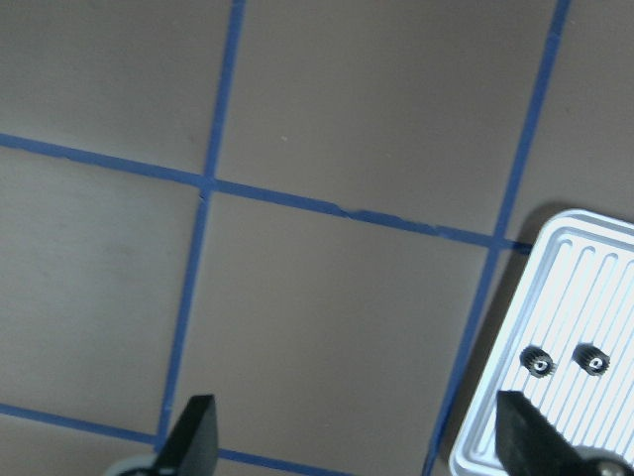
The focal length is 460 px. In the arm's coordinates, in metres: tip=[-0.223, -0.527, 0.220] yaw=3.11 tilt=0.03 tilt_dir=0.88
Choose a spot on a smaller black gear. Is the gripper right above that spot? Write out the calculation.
Smaller black gear: pixel (536, 359)
Where the gripper would land: (338, 271)
Gap right in the image ≈ 0.163 m
Gap up in the image ≈ -0.077 m
Image right, in the arm's axes = (cos(yaw), sin(yaw)) = (cos(3.11), sin(3.11)) = (-1.000, 0.032)
Image up, in the arm's axes = (-sin(yaw), cos(yaw)) = (-0.032, -1.000)
Move = gap right * image right + gap up * image up = 0.163 * (-1.000, 0.032) + (-0.077) * (-0.032, -1.000) = (-0.161, 0.082) m
Target = tip + move = (-0.223, -0.527) + (-0.161, 0.082) = (-0.384, -0.445) m
Distance to move = sqrt((-0.161)^2 + 0.082^2) = 0.181 m
Lined up (within 0.02 m)? 0.181 >= 0.02, so no
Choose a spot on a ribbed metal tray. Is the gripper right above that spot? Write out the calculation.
Ribbed metal tray: pixel (573, 299)
Where the gripper would land: (338, 271)
Gap right in the image ≈ 0.194 m
Gap up in the image ≈ -0.028 m
Image right, in the arm's axes = (cos(yaw), sin(yaw)) = (cos(3.11), sin(3.11)) = (-1.000, 0.032)
Image up, in the arm's axes = (-sin(yaw), cos(yaw)) = (-0.032, -1.000)
Move = gap right * image right + gap up * image up = 0.194 * (-1.000, 0.032) + (-0.028) * (-0.032, -1.000) = (-0.193, 0.034) m
Target = tip + move = (-0.223, -0.527) + (-0.193, 0.034) = (-0.416, -0.493) m
Distance to move = sqrt((-0.193)^2 + 0.034^2) = 0.196 m
Lined up (within 0.02 m)? 0.196 >= 0.02, so no
